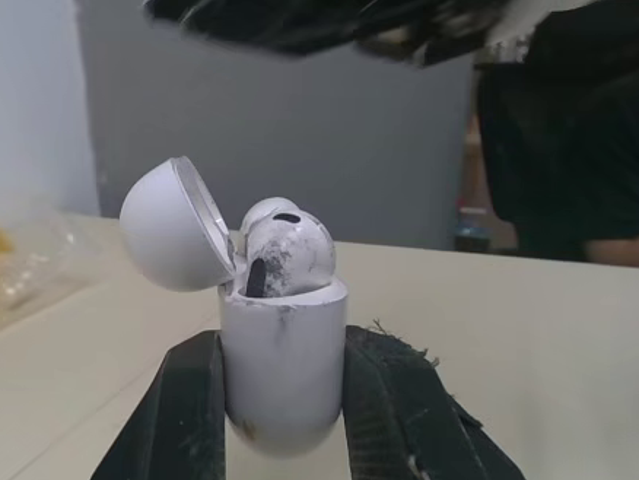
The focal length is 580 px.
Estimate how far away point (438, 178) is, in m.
0.886
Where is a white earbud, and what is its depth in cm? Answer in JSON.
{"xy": [289, 247], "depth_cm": 8.5}
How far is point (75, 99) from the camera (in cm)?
81.7
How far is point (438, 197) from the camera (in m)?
0.901
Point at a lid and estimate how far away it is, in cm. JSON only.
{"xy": [175, 235], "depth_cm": 8.2}
